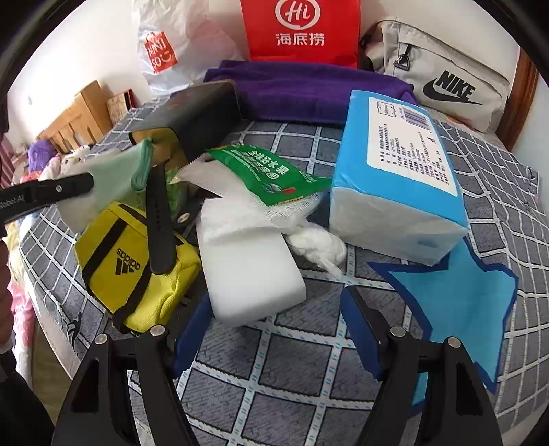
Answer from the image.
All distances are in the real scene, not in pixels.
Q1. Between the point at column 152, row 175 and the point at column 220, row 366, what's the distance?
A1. 17.1 cm.

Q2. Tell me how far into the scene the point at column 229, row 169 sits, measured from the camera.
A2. 14.7 cm.

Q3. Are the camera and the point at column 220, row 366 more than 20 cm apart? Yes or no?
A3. No.

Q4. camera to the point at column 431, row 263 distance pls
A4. 12.6 cm.

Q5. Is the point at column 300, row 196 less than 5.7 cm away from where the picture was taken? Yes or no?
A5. No.

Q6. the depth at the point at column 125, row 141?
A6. 27.8 cm.

